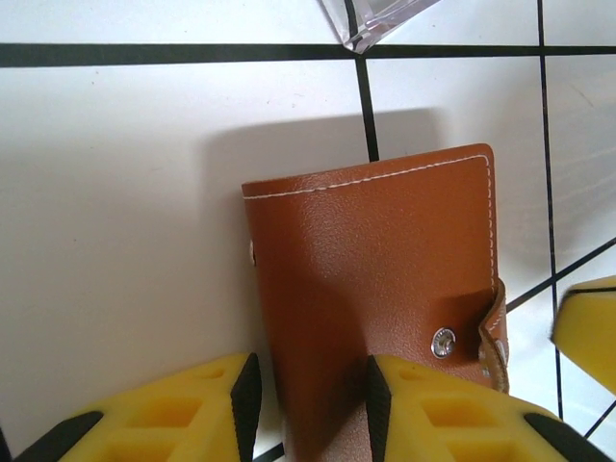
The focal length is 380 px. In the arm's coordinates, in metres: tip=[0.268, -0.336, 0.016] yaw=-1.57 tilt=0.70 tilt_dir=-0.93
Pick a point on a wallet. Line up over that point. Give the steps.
Wallet: pixel (375, 279)
Spot straight below the gripper: (311, 371)
Gap right in the picture: about 0.011 m
Gap up in the picture: about 0.024 m
Picture right, in the arm's axes = (cos(yaw), sin(yaw)) = (cos(-1.57), sin(-1.57)) = (0.001, -1.000)
Picture up, in the arm's axes = (-sin(yaw), cos(yaw)) = (1.000, 0.001)
Move = gap right * picture right + gap up * picture up = 0.011 * (0.001, -1.000) + 0.024 * (1.000, 0.001) = (0.024, -0.011) m
Target = tip + move = (0.268, -0.336) + (0.024, -0.011) = (0.292, -0.347) m
Length of the move = sqrt(0.024^2 + (-0.011)^2) = 0.026 m
Lined up to begin with (within 0.02 m)? 0.026 >= 0.02, so no
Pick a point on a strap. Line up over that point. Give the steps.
Strap: pixel (496, 332)
Spot straight below the gripper: (311, 371)
Gap right in the picture: about 0.053 m
Gap up in the picture: about 0.005 m
Picture right, in the arm's axes = (cos(yaw), sin(yaw)) = (cos(-1.57), sin(-1.57)) = (0.001, -1.000)
Picture up, in the arm's axes = (-sin(yaw), cos(yaw)) = (1.000, 0.001)
Move = gap right * picture right + gap up * picture up = 0.053 * (0.001, -1.000) + 0.005 * (1.000, 0.001) = (0.005, -0.053) m
Target = tip + move = (0.268, -0.336) + (0.005, -0.053) = (0.273, -0.389) m
Length of the move = sqrt(0.005^2 + (-0.053)^2) = 0.053 m
Lined up to begin with (within 0.02 m)? 0.053 >= 0.02, so no
